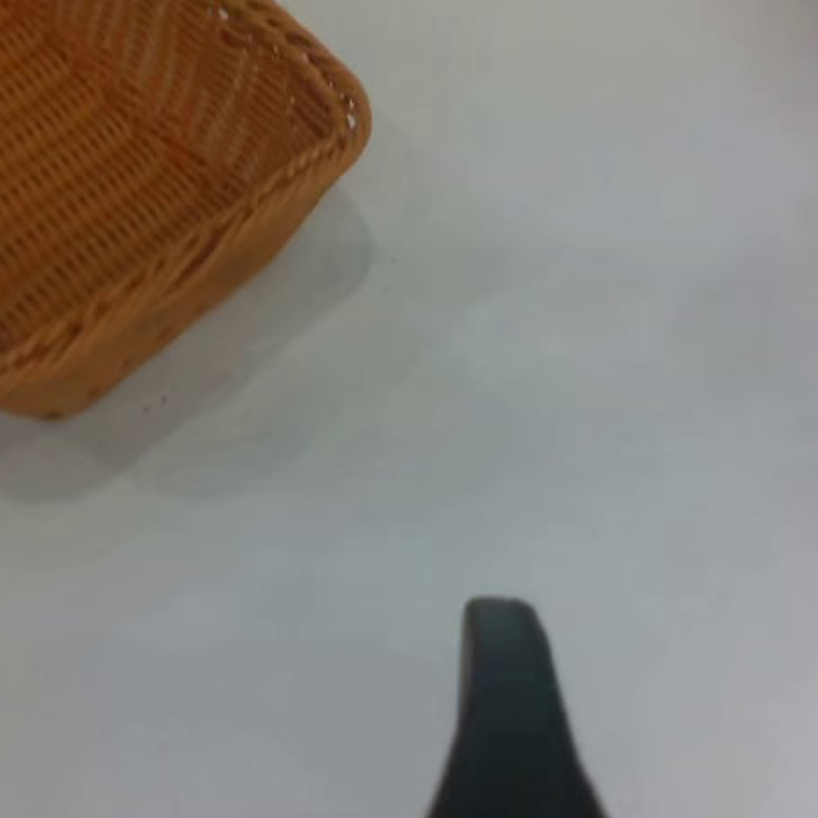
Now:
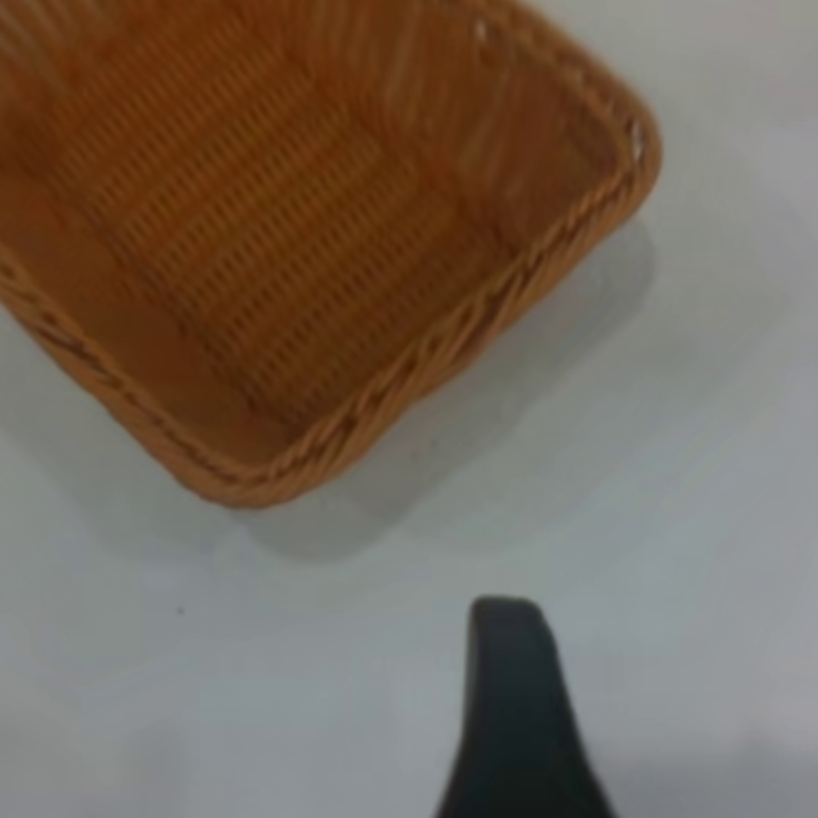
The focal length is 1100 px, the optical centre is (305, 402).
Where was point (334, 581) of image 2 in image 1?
[59, 520]
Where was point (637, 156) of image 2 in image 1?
[351, 126]
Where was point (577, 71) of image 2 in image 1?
[304, 51]
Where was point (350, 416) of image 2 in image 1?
[77, 322]
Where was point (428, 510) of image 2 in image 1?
[157, 455]
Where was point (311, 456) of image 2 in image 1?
[34, 355]
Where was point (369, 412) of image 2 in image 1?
[94, 319]
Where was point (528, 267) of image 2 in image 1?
[250, 206]
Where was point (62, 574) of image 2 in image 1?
out of view
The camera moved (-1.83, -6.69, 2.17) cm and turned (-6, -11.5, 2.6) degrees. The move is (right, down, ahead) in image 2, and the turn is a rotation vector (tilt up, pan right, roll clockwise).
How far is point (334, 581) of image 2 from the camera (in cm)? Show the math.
In image 1: (59, 520)
Lens distortion: small
Without the rotation = (59, 520) rotated by (6, 11.5, -2.6) degrees = (287, 408)
Shift in y = 408 - 581 = -173 px
Pixels from centre = 408 - 402 = 6 px
Depth = (focal length * move down - pixels from centre * move ahead) / shift = (1100 * (-6.69) - 6 * 2.17) / (-173) = (-7359 - 13.02) / (-173) = -7372.02 / (-173) = 42.6 cm
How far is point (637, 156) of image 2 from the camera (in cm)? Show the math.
In image 1: (351, 126)
Lens distortion: small
Without the rotation = (351, 126) rotated by (6, 11.5, -2.6) degrees = (566, -18)
Shift in y = -18 - 156 = -174 px
Pixels from centre = -18 - 402 = -420 px
Depth = (focal length * move down - pixels from centre * move ahead) / shift = (1100 * (-6.69) - (-420) * 2.17) / (-174) = (-7359 - (-911.4)) / (-174) = -6447.6 / (-174) = 37.1 cm
